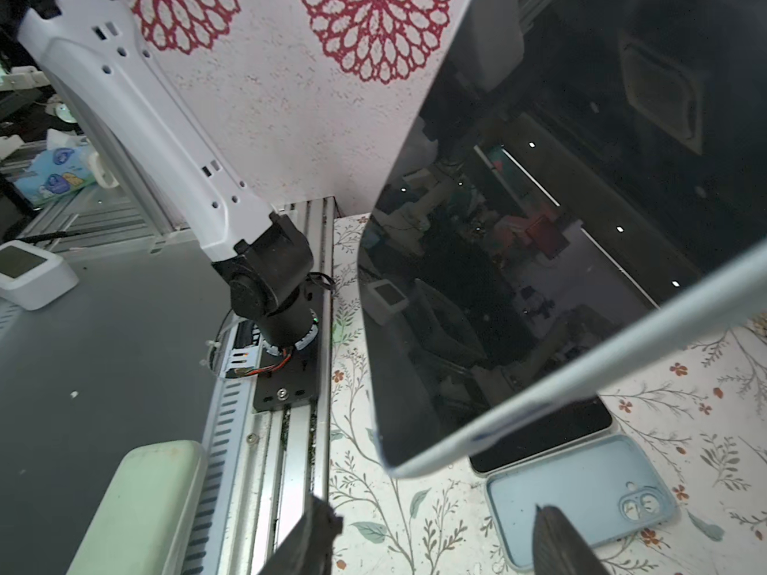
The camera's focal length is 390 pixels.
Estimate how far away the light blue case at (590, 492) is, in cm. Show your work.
Actual size ≈ 15.1 cm
Edges: (496, 525), (655, 471)
Apparent size = √((655 - 496)² + (525 - 471)²) = 168 px
Distance = focal length × actual size / apparent size = 390 × 15.1 / 168 = 35.1 cm
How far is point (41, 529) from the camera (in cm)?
36.1
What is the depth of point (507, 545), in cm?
31.9
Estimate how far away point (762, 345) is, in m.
0.429
